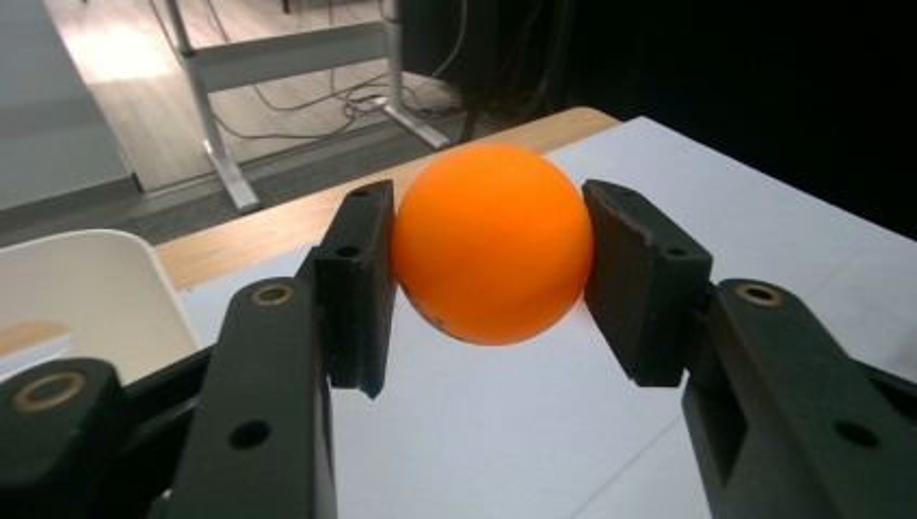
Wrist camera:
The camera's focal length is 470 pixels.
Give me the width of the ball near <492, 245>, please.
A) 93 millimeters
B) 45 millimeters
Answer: B
